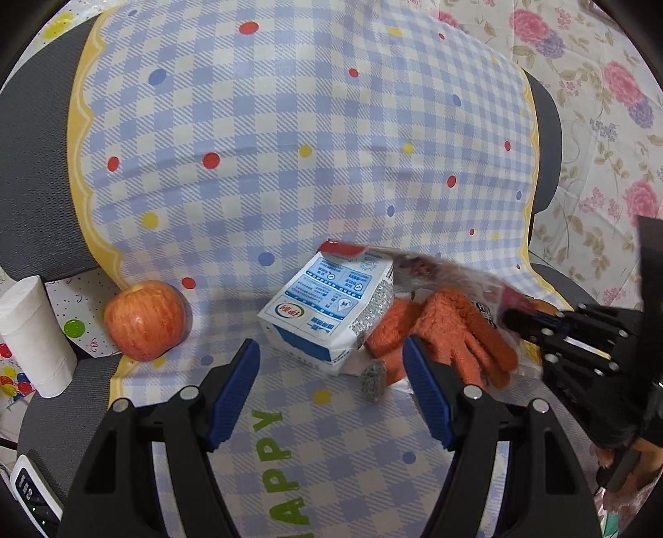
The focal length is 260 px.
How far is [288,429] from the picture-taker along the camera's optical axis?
15.0cm

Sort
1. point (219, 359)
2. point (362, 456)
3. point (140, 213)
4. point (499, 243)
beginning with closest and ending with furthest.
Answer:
point (362, 456), point (140, 213), point (219, 359), point (499, 243)

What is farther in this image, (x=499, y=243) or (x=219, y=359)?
(x=499, y=243)

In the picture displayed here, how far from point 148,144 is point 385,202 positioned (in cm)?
21.8

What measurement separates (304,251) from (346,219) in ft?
0.162

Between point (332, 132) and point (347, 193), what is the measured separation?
2.22 inches

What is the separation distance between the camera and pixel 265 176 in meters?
0.177

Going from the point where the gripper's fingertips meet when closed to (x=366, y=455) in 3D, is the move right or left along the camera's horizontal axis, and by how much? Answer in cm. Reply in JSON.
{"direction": "right", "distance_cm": 2.3}

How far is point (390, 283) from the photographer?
0.204 metres

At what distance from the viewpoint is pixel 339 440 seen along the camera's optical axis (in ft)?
0.468

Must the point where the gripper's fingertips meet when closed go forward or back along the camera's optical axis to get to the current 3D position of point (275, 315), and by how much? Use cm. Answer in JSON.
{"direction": "forward", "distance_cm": 4.8}

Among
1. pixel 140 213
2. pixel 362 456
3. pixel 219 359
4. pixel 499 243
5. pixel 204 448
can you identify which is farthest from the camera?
pixel 499 243

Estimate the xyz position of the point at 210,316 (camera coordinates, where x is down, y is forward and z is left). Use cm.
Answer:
(3.8, 24.1, 12.4)

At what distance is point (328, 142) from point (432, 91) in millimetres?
136

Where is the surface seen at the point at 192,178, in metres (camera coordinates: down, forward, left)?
(-0.074, 0.158, 0.102)

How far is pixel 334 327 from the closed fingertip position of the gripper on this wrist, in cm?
4.1

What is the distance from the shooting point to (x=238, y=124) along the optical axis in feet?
0.489

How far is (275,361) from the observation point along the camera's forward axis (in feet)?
0.640

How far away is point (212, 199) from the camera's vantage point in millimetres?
173

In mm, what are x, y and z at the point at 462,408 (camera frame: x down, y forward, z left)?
(42, 68, -44)

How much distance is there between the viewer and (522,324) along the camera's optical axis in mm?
154

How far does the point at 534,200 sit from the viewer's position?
31.5 cm

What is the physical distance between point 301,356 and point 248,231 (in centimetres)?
10.9

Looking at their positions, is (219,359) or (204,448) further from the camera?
(219,359)

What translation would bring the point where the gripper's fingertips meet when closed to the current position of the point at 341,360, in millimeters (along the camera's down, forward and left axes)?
(21, 40, -8)

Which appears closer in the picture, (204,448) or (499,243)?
(204,448)

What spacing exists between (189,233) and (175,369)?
0.118 metres
